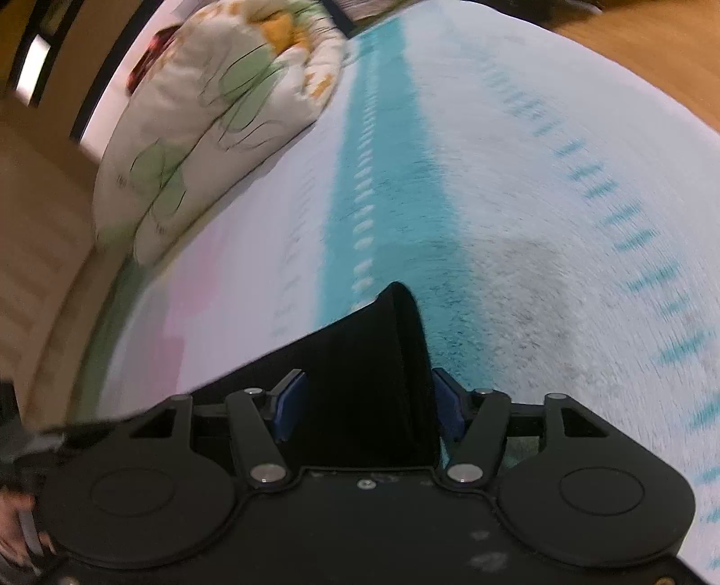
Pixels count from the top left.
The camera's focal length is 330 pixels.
Give the depth of the white fleecy blanket at pixel (518, 189) relative to the camera.
Options: 46.2 centimeters | 28.4 centimeters | 17.4 centimeters
Answer:
17.4 centimeters
Straight-line distance, the point at (246, 285) to the point at (210, 33)?
Options: 78.6 centimeters | 40.6 centimeters
Answer:
40.6 centimeters
How far does the camera sit from the point at (588, 303)?
Options: 58.7 centimeters | 12.1 centimeters | 26.7 centimeters | 5.5 centimeters
Answer:
12.1 centimeters
How far is the point at (192, 345) from where the picture was taken?
Options: 35.4 centimeters | 23.4 centimeters
Answer:
35.4 centimeters
How far away from the viewer does the point at (500, 260) sit?
Options: 7.6 centimeters | 1.7 centimeters | 16.1 centimeters | 3.5 centimeters
Answer:
16.1 centimeters
Compute the depth of the point at (210, 33) in camera coordinates.
Options: 70.9 centimeters | 17.1 centimeters | 34.8 centimeters | 144.6 centimeters
Answer:
34.8 centimeters
